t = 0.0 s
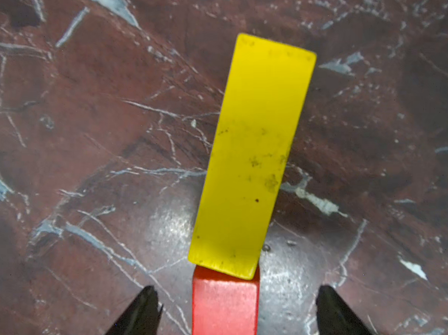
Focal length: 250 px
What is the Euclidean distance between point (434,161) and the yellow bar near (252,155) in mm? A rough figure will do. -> Measured in 3D, the distance from point (434,161) to the yellow bar near (252,155) is 79 millimetres.
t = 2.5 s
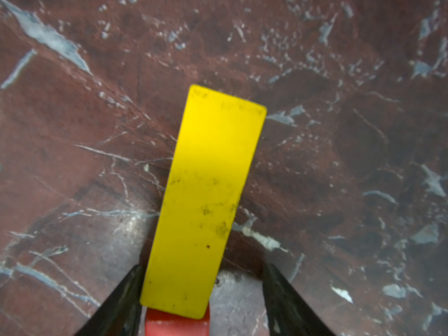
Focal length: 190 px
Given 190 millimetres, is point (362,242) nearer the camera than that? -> Yes
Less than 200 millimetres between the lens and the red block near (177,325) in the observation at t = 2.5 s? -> Yes
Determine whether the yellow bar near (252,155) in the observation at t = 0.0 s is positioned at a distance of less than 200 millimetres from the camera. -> Yes
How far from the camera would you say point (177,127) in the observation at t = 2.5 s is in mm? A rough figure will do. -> The camera is separated from point (177,127) in the observation at t = 2.5 s by 83 millimetres.
